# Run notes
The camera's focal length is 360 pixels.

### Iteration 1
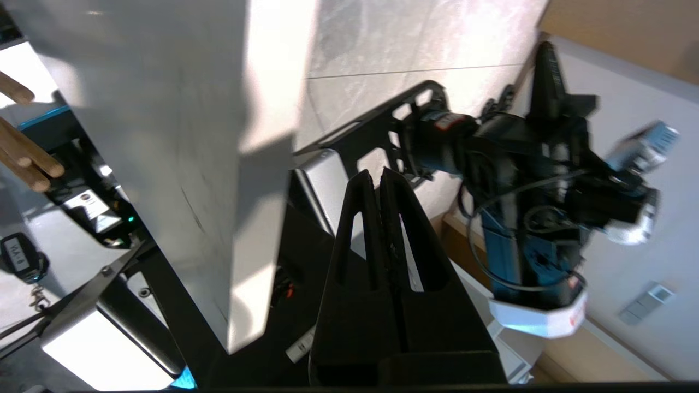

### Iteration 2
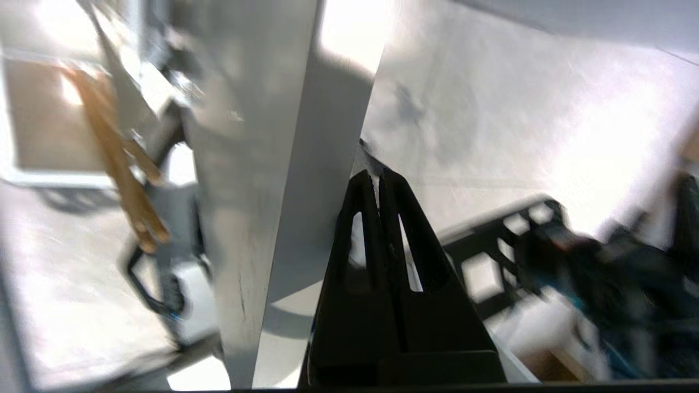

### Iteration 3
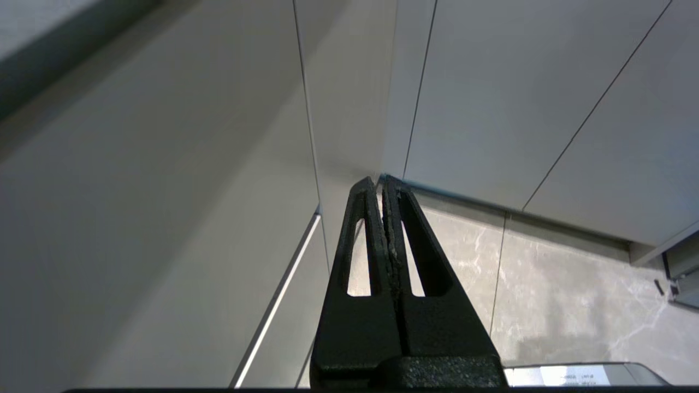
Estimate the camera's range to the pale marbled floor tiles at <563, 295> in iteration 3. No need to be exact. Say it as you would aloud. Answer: Eight hundred eighty-eight millimetres
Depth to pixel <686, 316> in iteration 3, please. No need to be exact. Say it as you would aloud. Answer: Eight hundred thirty-nine millimetres
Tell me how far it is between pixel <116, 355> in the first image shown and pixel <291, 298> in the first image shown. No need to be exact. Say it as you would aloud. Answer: Two hundred thirty-eight millimetres
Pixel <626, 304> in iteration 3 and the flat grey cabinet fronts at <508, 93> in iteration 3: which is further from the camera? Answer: Pixel <626, 304> in iteration 3
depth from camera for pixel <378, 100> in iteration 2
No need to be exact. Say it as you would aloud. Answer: Nine hundred seventy-one millimetres
